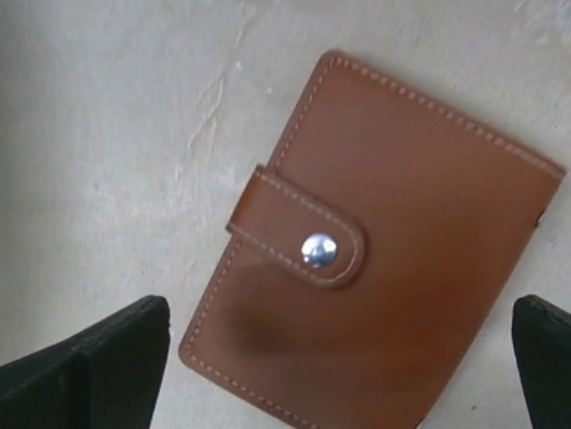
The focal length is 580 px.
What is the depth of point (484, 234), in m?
0.17
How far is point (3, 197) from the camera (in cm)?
19.1
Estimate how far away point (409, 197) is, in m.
0.17
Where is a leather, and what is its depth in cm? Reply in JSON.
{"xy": [431, 201], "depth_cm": 16.9}
